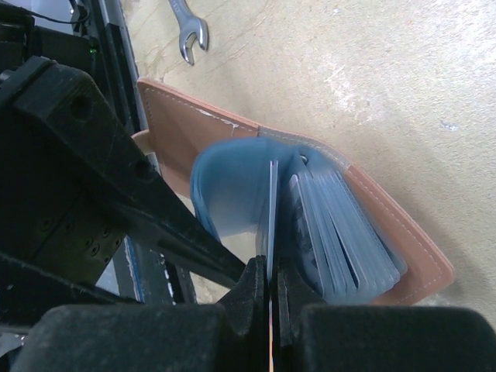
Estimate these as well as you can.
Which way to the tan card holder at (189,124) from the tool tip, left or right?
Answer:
Left.
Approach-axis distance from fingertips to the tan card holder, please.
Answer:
About 4.5 centimetres.
